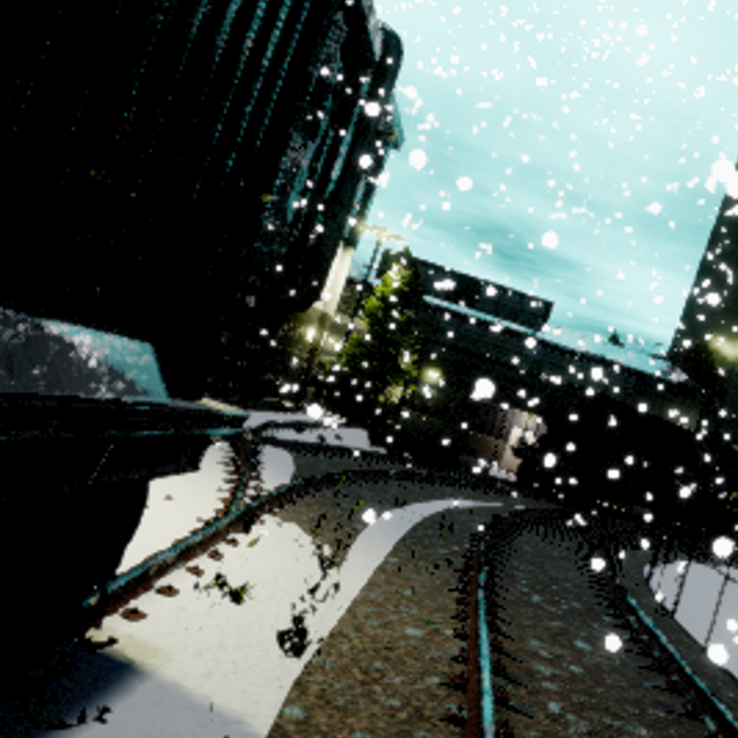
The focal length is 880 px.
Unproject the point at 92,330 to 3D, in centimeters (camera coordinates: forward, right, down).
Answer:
(332, -97, -14)

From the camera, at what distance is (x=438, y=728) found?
5.34 meters

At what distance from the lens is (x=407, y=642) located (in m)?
7.19

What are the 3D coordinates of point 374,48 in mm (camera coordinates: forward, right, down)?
(35554, 375, -13005)

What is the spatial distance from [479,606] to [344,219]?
96.6 feet

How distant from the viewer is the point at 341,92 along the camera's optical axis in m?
36.6

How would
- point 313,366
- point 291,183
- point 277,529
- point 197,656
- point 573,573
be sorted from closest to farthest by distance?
point 197,656
point 277,529
point 573,573
point 291,183
point 313,366

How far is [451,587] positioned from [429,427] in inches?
1591

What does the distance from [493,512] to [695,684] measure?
494 inches

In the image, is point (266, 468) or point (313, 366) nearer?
point (266, 468)

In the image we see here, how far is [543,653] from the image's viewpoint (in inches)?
319

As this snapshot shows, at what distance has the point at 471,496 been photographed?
24109mm

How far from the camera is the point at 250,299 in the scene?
1347 inches

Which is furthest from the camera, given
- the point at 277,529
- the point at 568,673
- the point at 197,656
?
the point at 277,529

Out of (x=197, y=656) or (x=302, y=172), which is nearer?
(x=197, y=656)

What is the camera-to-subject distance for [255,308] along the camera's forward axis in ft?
116

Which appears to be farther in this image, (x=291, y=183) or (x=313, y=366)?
(x=313, y=366)

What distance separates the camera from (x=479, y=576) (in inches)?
388

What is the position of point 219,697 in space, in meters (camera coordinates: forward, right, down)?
(4.94, -0.77, 1.76)

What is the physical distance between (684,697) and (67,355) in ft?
23.0

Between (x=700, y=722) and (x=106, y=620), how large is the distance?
4961 mm

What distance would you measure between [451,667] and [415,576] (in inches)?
136

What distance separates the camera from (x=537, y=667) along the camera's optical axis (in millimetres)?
7545
